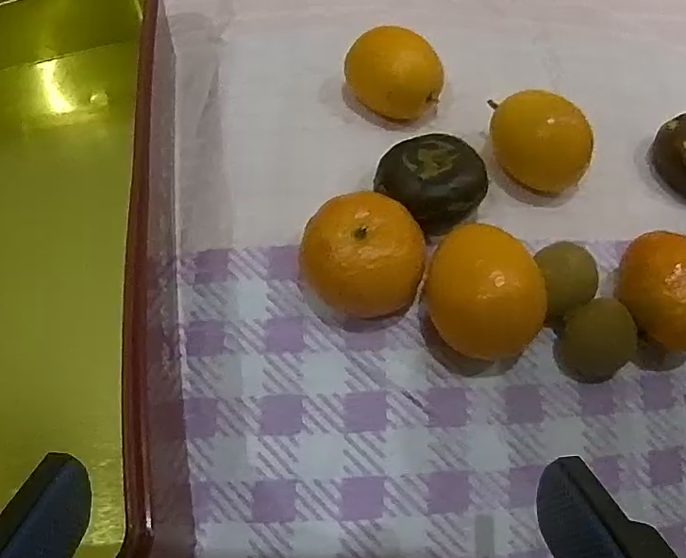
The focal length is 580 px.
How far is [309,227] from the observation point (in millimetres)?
175

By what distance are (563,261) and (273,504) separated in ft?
0.38

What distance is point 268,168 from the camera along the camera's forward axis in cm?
21.5

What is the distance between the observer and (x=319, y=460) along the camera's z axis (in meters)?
0.17

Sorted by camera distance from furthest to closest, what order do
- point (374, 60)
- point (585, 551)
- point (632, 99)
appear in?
1. point (632, 99)
2. point (374, 60)
3. point (585, 551)

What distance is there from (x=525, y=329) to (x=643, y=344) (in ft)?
0.19

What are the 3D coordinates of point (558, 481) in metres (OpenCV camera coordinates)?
(0.041, 0.038, 0.100)

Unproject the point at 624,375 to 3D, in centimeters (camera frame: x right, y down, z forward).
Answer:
(9.6, 3.2, 17.9)

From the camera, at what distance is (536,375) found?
0.18 metres

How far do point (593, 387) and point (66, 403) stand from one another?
0.17 meters

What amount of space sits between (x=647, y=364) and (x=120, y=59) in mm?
255

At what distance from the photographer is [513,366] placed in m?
0.18

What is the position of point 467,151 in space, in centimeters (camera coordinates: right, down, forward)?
(4.3, -4.4, 19.5)

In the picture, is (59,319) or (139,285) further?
(59,319)

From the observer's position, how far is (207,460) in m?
0.16

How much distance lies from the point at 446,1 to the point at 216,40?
0.387 feet

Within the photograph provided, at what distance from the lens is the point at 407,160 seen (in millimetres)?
192

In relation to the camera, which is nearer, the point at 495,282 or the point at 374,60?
the point at 495,282

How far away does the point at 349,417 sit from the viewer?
0.17 metres

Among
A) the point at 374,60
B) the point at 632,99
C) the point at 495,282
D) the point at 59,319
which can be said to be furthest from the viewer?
the point at 632,99

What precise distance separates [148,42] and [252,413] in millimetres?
130

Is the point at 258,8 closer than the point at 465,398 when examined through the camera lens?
No

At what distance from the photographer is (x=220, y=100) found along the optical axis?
9.13 inches
